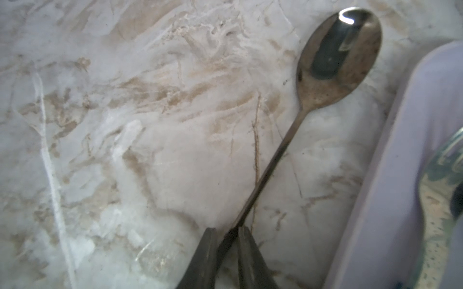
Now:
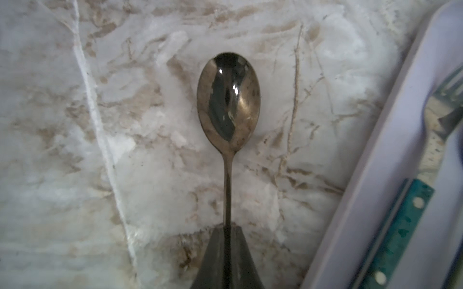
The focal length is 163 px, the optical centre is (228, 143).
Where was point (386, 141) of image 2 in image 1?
[371, 231]
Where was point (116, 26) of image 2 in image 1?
[76, 124]
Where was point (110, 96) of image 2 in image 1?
[71, 197]
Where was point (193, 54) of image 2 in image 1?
[148, 143]
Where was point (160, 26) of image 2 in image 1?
[116, 118]
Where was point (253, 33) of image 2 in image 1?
[207, 112]
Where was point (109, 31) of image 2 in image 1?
[71, 129]
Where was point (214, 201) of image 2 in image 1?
out of view
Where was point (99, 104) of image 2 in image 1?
[62, 205]
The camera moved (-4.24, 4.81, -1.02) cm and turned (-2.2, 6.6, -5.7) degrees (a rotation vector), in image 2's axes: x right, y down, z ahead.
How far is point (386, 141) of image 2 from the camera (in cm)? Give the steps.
Same point in image 1: (371, 231)
Lens distortion: small, but non-square pixels can throw off triangulation
Estimated depth: about 10.6 cm
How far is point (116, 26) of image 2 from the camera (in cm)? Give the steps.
Same point in image 1: (76, 124)
Lens distortion: small, but non-square pixels can throw off triangulation
Estimated depth: about 11.5 cm
